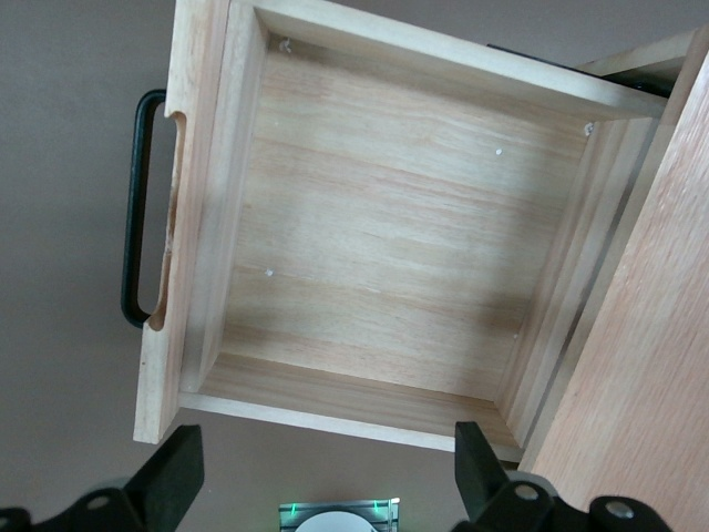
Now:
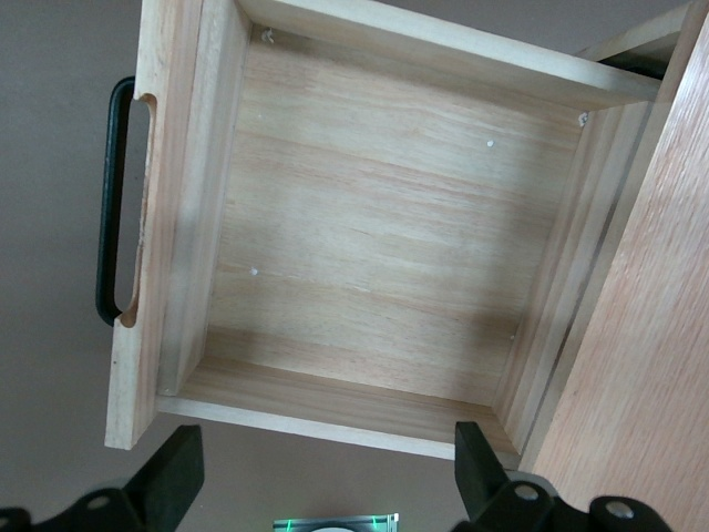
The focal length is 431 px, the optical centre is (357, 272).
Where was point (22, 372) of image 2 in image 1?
[36, 363]
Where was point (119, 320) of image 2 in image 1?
[147, 324]
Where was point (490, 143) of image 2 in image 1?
[498, 151]
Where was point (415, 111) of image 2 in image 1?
[427, 120]
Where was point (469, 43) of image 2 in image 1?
[483, 61]
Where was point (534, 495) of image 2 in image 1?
on the gripper
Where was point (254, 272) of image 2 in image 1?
[269, 273]
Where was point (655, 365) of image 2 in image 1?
[651, 368]
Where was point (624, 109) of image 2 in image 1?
[629, 122]
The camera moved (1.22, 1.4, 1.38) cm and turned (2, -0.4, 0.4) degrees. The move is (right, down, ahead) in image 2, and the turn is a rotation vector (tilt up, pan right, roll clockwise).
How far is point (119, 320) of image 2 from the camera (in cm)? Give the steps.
Same point in image 1: (147, 324)
Lens distortion: small
With the camera's turn undone = (147, 324) rotated by (-2, 0.4, -0.4) degrees = (150, 341)
Shift in x = 150 - 119 = 31 px
Pixels from centre = 150 - 357 = -207 px
Depth = (focal length × move right - pixels from centre × move ahead) / shift = (431 × 1.22 - (-207) × 1.38) / 31 = (525.82 - (-285.66)) / 31 = 811.48 / 31 = 26.2 cm
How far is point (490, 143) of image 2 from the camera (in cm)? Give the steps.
Same point in image 1: (498, 151)
Lens distortion: small
With the camera's turn undone = (498, 151) rotated by (-2, 0.4, -0.4) degrees = (499, 166)
Shift in y = 166 - 143 = 23 px
Pixels from centre = 166 - 272 = -106 px
Depth = (focal length × move down - pixels from centre × move ahead) / shift = (431 × 1.4 - (-106) × 1.38) / 23 = (603.4 - (-146.28)) / 23 = 749.68 / 23 = 32.6 cm
